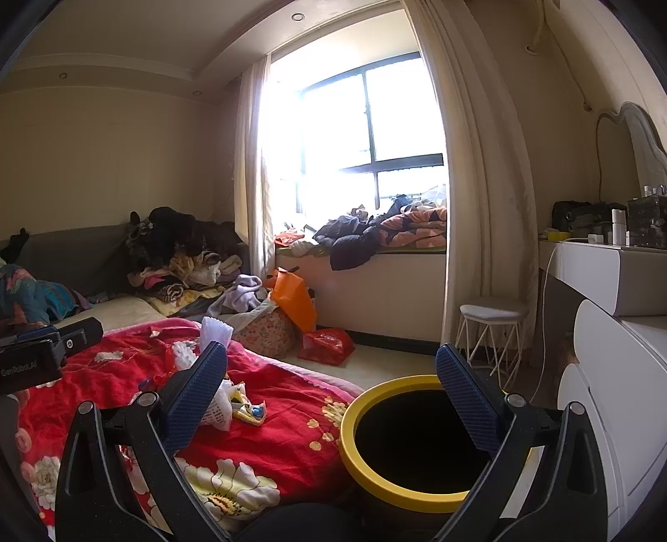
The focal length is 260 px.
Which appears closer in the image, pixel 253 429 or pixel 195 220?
pixel 253 429

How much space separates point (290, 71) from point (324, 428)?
3.039m

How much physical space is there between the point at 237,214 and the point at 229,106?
1532 mm

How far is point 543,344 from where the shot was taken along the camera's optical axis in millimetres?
1010

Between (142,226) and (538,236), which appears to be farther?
(142,226)

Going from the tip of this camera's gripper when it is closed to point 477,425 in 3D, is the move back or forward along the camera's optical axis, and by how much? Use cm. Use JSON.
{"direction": "back", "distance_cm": 5.9}

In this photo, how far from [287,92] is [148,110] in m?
1.628

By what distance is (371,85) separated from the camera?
6.878ft

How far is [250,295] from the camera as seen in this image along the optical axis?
5.333 ft

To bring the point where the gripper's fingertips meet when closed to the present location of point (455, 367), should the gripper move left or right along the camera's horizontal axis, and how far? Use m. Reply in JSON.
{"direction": "right", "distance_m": 0.052}

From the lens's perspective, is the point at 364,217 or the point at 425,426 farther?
the point at 364,217

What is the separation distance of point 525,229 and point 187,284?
7.210ft

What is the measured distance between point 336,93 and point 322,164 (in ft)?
2.907

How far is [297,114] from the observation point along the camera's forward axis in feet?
8.376

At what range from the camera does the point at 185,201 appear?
7.727ft

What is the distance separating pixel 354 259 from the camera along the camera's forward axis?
164.3 cm

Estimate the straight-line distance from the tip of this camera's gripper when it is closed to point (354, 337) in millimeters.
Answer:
1719

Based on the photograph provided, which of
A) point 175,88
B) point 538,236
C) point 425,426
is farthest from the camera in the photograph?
point 175,88

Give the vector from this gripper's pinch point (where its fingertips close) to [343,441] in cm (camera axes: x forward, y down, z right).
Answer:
(13.3, 16.5, 1.3)

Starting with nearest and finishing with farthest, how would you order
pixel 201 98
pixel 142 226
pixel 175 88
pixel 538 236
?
pixel 538 236 → pixel 142 226 → pixel 175 88 → pixel 201 98

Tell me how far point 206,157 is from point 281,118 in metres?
0.992

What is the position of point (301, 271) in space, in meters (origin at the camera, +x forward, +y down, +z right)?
(1.966, -0.023, -0.237)

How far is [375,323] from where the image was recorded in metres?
1.697

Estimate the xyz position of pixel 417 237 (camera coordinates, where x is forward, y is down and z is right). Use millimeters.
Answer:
(1439, -218, 503)

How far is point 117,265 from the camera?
5.240 ft

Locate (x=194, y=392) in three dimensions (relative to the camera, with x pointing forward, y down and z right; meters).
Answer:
(0.080, 0.045, -0.053)

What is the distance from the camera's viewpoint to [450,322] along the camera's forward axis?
3.827 feet
